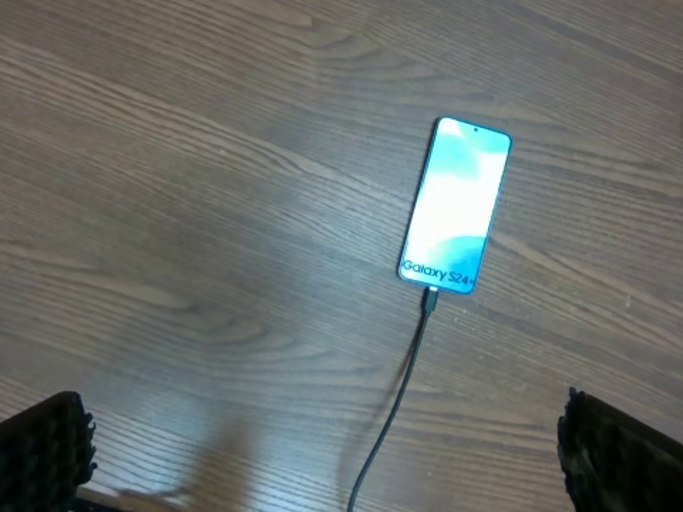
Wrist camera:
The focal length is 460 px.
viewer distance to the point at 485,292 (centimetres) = 45.6
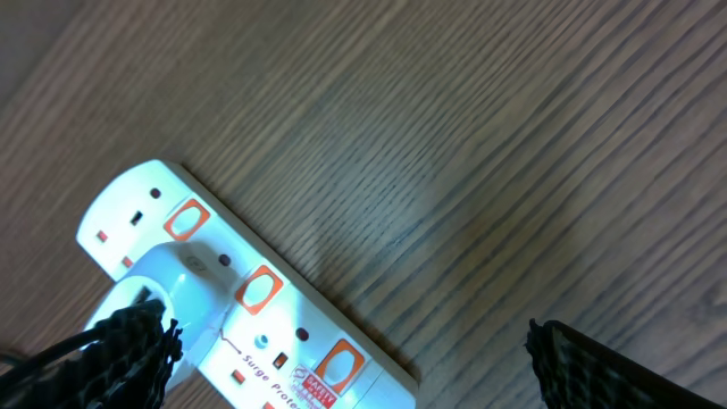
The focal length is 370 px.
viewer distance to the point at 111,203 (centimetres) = 20.1
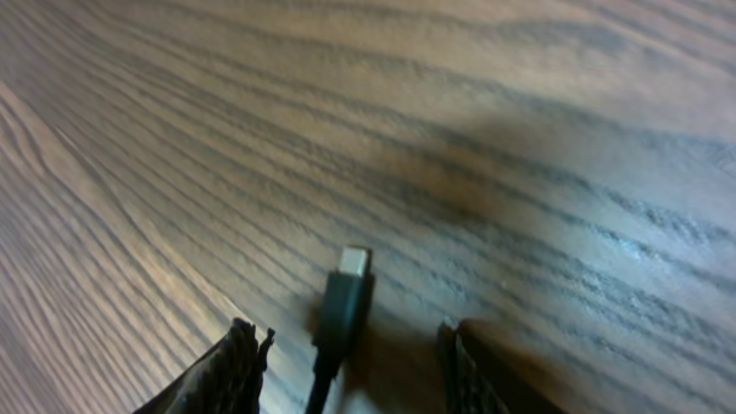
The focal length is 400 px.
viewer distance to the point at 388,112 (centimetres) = 10.9
